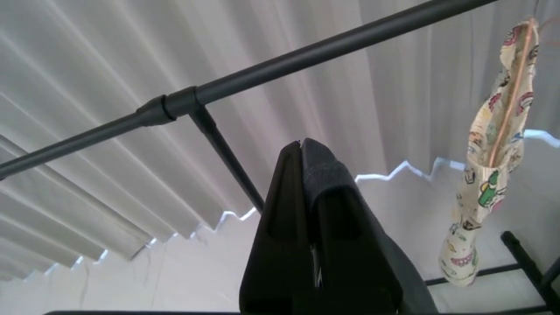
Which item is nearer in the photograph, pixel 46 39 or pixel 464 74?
pixel 46 39

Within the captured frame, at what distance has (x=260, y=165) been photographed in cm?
137.7

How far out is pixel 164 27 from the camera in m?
0.870

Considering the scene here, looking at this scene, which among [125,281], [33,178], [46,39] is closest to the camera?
[46,39]

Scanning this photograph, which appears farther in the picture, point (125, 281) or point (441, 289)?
point (125, 281)

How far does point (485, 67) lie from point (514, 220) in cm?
62.9

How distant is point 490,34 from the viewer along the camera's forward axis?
0.964 m

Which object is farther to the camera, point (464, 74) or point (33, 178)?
point (33, 178)

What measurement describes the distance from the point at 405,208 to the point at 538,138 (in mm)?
701

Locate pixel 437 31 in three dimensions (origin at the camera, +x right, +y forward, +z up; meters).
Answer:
(0.532, 0.938, 0.430)

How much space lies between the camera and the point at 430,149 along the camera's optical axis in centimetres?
129.4

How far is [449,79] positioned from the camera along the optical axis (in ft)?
3.546

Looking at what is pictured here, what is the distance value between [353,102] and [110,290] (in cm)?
165.8

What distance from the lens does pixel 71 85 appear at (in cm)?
96.1

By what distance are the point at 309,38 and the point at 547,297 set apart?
1181 mm

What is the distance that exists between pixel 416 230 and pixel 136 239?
1515 millimetres

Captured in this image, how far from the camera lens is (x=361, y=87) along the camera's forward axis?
1090 millimetres

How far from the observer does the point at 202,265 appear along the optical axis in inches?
59.40

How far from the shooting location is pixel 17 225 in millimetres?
1479

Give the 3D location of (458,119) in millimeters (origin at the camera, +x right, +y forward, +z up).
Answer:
(783, 1223, 174)

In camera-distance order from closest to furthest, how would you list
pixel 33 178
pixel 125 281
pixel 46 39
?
pixel 46 39 < pixel 33 178 < pixel 125 281

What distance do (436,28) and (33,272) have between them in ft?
8.521

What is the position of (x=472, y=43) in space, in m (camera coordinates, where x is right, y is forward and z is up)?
(0.683, 0.981, 0.407)
